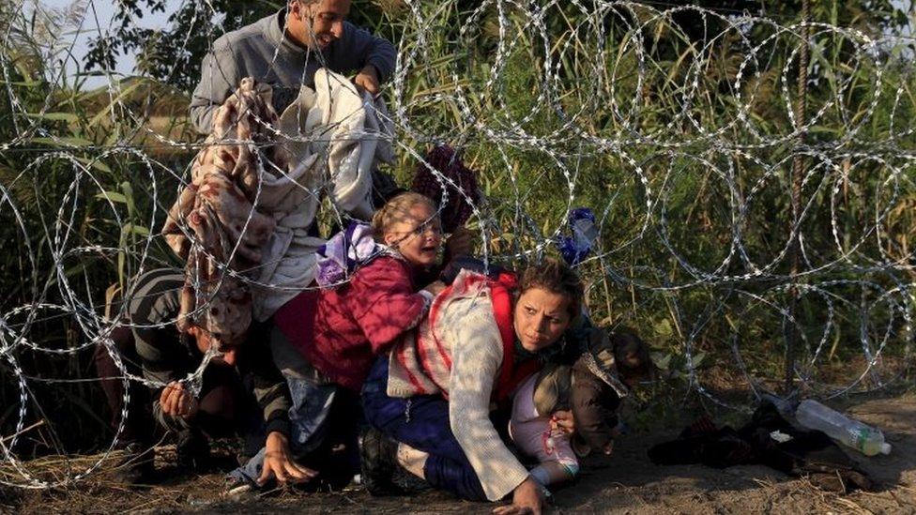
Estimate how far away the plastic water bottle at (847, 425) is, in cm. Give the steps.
Endpoints: (796, 408), (891, 451)
Physical size: about 38.9 cm
Apparent size = sqrt((891 - 796)^2 + (451 - 408)^2) = 104 px
Focal length: about 1330 px
Distance = focal length * physical size / apparent size = 1330 * 38.9 / 104 = 497.5 cm
